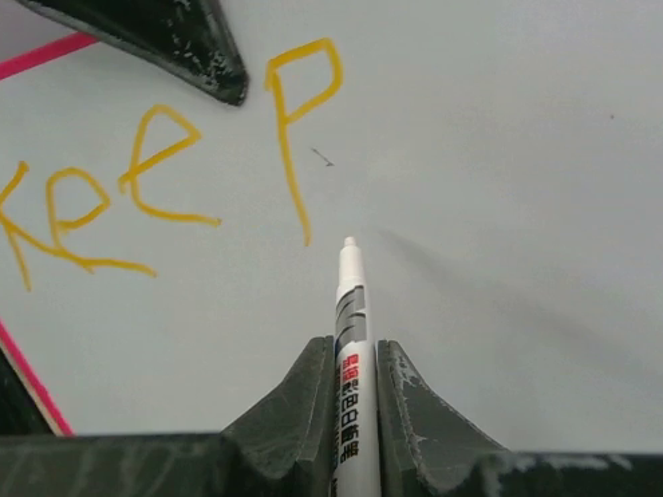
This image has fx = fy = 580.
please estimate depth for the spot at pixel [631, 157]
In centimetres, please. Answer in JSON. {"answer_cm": 21.1}
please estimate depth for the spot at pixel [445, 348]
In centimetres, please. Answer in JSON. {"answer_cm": 25.6}
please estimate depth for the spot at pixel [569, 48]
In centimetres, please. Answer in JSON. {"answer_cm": 19.9}
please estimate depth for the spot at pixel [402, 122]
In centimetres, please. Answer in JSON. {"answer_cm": 21.6}
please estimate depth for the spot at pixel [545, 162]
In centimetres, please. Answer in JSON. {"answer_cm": 21.5}
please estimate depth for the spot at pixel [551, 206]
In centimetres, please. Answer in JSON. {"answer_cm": 22.2}
